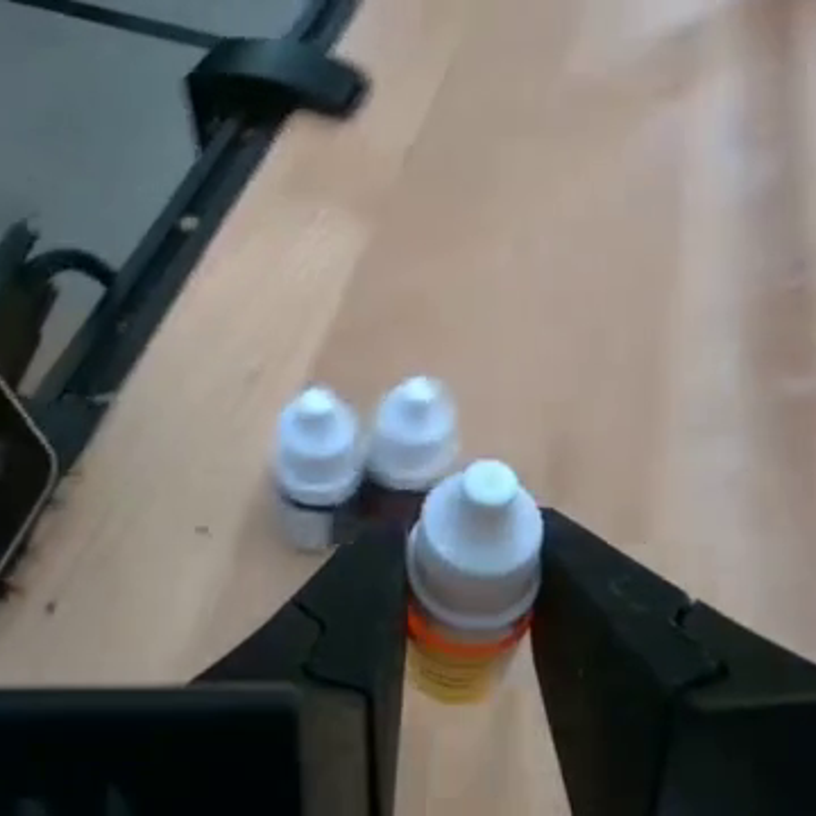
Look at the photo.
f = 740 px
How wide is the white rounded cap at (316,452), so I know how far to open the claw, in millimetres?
15 millimetres.
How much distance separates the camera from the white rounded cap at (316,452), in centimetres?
13.4 centimetres.
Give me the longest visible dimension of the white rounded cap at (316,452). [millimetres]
22 millimetres.
